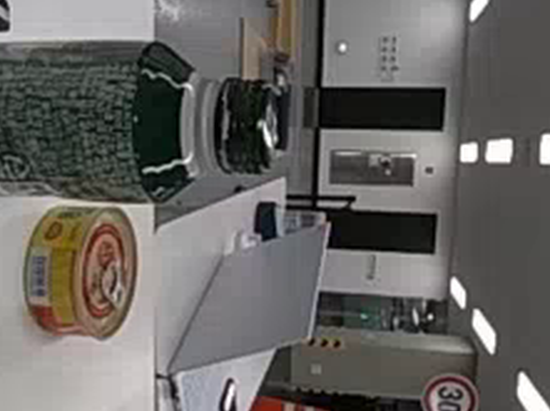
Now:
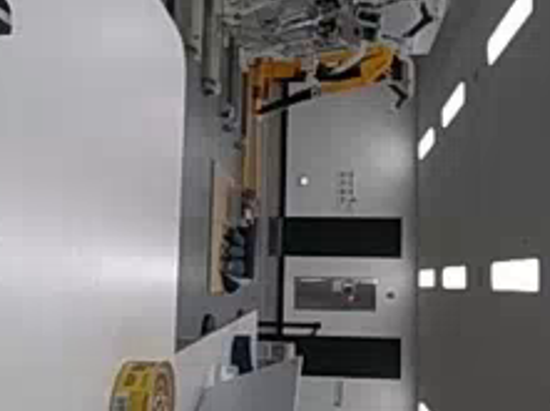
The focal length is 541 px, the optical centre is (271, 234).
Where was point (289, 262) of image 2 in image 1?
[326, 135]
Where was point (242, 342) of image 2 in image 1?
[267, 209]
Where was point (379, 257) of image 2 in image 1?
[420, 130]
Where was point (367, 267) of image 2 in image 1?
[406, 141]
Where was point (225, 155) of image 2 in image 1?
[255, 13]
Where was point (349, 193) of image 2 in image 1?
[391, 60]
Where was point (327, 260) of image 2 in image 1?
[366, 133]
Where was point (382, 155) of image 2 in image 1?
[429, 18]
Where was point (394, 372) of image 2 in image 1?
[428, 247]
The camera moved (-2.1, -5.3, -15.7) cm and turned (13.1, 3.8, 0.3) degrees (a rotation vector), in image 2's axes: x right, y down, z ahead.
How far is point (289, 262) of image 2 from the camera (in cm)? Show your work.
In image 1: (326, 135)
Lens distortion: small
Without the rotation = (326, 135) rotated by (-13.1, -3.8, -0.3) degrees = (289, 260)
Parallax in y = 260 - 262 = -2 px, too small to triangulate
Depth ≈ 1026.4 cm
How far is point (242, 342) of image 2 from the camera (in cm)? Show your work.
In image 1: (267, 209)
Lens distortion: small
Without the rotation = (267, 209) rotated by (-13.1, -3.8, -0.3) degrees = (231, 334)
Parallax in x = 231 - 242 = -11 px
Pixels from centre = 231 - 271 = -40 px
Depth = (focal length · move right - pixels from centre · move ahead) / parallax = (541 · (-2.1) - (-40) · (-15.7)) / (-11) = (-1136.1 - 628) / (-11) = -1764.1 / (-11) = 160.4 cm
